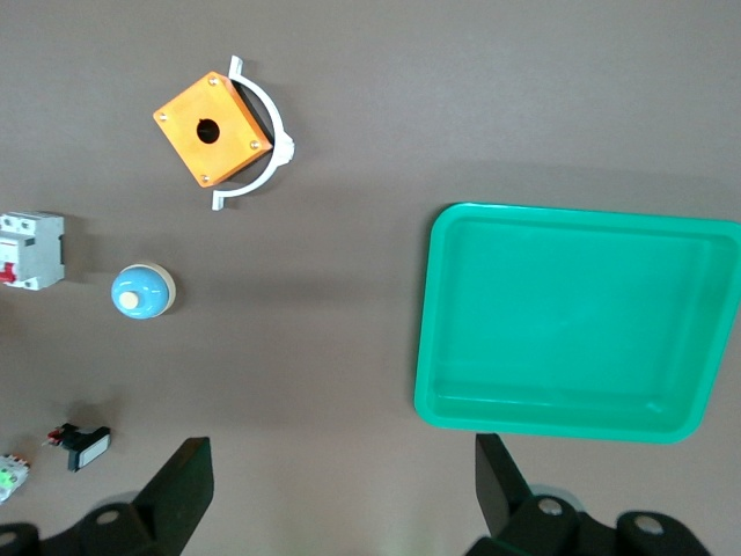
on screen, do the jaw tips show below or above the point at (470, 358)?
below
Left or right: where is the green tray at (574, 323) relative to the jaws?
right
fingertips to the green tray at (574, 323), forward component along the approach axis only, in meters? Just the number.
0.346
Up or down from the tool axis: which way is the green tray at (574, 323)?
down
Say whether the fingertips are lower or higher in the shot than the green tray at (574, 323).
lower
